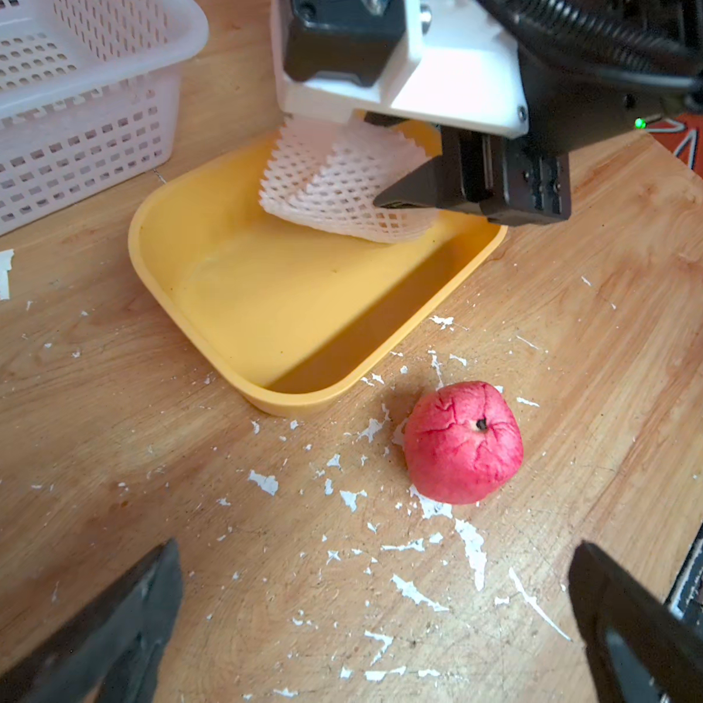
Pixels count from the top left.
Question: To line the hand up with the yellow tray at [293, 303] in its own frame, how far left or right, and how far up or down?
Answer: Left: 6.1 cm, down: 2.2 cm

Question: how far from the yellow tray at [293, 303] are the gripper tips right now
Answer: 22.2 cm

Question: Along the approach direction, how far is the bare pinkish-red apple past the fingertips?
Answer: 10.6 cm

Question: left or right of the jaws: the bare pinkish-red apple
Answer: Right

